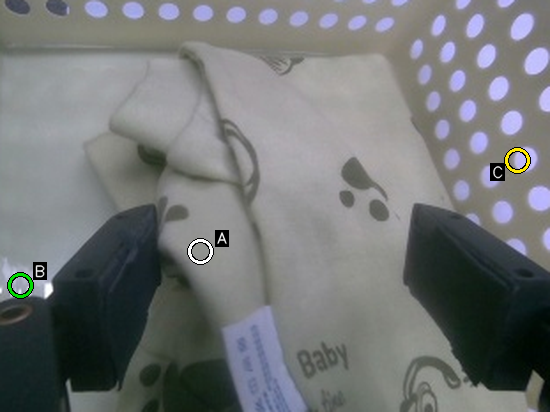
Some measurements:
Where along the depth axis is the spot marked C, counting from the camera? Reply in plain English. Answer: It's roughly 14.8 centimeters from the lens.
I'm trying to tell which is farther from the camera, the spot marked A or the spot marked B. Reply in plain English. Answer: The spot marked B is deeper.
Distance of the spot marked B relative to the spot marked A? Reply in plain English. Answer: Close to 9.4 centimeters.
